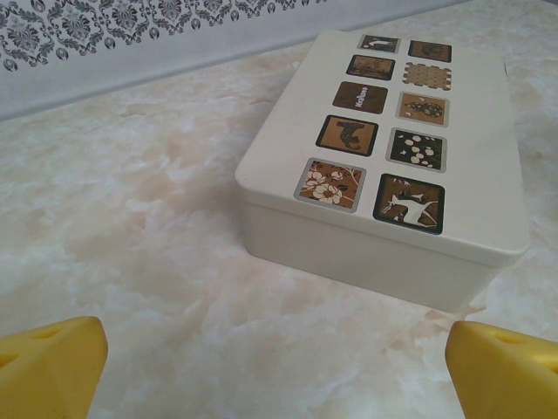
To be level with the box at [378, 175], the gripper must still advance 140 millimetres.
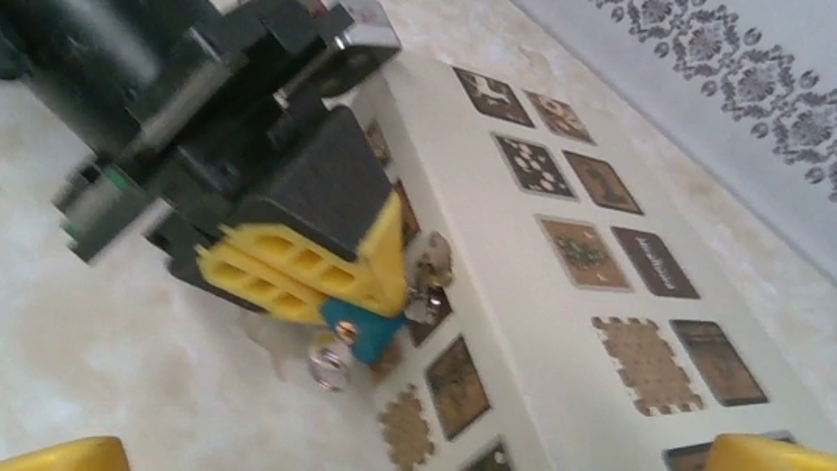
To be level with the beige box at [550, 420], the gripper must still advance 73 millimetres.
